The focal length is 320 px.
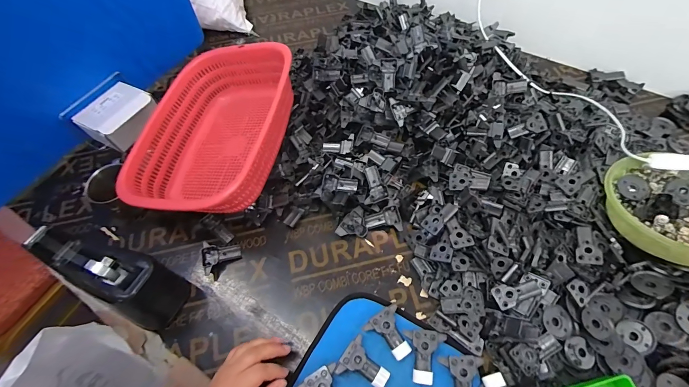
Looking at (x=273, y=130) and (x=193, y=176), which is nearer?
(x=273, y=130)

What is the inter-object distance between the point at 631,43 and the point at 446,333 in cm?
68.2

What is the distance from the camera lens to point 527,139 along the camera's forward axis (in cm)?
56.2

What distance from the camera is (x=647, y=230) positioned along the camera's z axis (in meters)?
0.459

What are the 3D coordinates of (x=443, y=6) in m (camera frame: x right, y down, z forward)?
(0.228, -0.432, 0.736)

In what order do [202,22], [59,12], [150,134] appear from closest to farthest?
[59,12]
[150,134]
[202,22]

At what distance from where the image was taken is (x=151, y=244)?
545 mm

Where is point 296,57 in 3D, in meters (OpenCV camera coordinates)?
(-0.110, -0.311, 0.730)

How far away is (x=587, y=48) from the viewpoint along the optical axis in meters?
0.685

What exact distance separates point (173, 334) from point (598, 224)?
0.672m

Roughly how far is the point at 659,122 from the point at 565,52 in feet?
0.770

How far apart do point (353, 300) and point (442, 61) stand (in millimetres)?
447

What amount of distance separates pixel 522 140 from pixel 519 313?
0.298m

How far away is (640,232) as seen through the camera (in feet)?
1.526

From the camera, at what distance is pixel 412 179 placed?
592 millimetres

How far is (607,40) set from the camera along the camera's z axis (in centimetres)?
65.6

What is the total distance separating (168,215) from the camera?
22.39 inches

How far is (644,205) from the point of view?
1.580 feet

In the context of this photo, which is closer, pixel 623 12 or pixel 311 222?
pixel 311 222

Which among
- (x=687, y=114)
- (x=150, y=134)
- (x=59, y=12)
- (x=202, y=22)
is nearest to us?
(x=59, y=12)

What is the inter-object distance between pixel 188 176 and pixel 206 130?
0.350 feet

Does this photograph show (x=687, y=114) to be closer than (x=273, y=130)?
No

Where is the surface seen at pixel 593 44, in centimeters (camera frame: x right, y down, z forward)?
(52.7, -31.5, 67.5)
